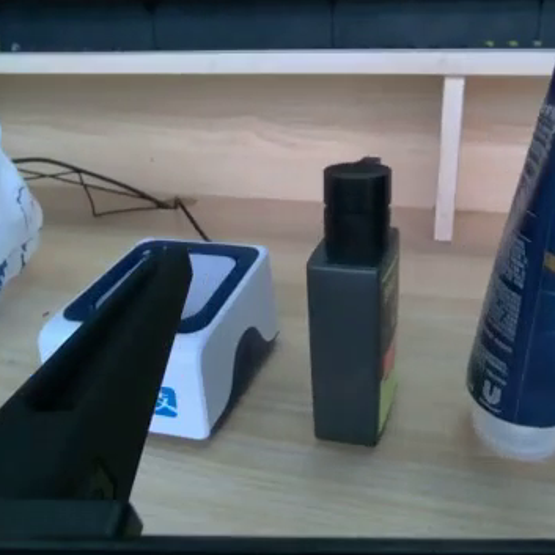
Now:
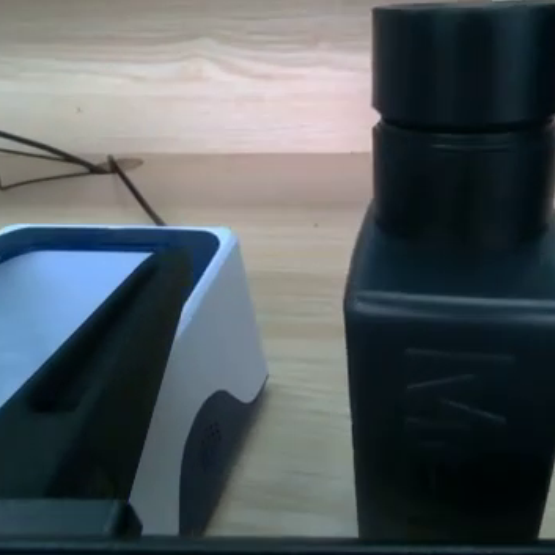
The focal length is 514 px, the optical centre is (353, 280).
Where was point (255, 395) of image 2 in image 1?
[271, 338]
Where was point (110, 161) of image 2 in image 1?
[176, 198]
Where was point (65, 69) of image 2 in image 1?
[147, 132]
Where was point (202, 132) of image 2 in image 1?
[242, 181]
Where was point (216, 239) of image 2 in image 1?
[256, 251]
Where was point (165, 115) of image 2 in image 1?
[217, 168]
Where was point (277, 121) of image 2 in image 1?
[298, 177]
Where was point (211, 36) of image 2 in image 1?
[254, 115]
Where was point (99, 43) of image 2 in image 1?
[174, 115]
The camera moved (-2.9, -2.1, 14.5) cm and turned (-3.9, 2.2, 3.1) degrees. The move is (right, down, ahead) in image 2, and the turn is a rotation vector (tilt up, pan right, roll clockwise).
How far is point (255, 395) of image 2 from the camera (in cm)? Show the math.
Same point in image 1: (271, 338)
Lens distortion: small
Without the rotation = (271, 338) rotated by (3.9, -2.2, -3.1) degrees = (253, 308)
Shift in y = 308 - 395 = -87 px
Pixels from centre = 308 - 280 = 28 px
Depth = (focal length * move down - pixels from centre * move ahead) / shift = (514 * (-2.1) - 28 * 14.5) / (-87) = (-1079.4 - 406) / (-87) = -1485.4 / (-87) = 17.1 cm
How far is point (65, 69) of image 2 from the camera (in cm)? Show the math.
Same point in image 1: (147, 132)
Lens distortion: small
Without the rotation = (147, 132) rotated by (3.9, -2.2, -3.1) degrees = (110, 103)
Shift in x = 110 - 65 = 45 px
Pixels from centre = 110 - 353 = -243 px
Depth = (focal length * move right - pixels from centre * move ahead) / shift = (514 * (-2.9) - (-243) * 14.5) / 45 = (-1490.6 - (-3523.5)) / 45 = 2032.9 / 45 = 45.2 cm
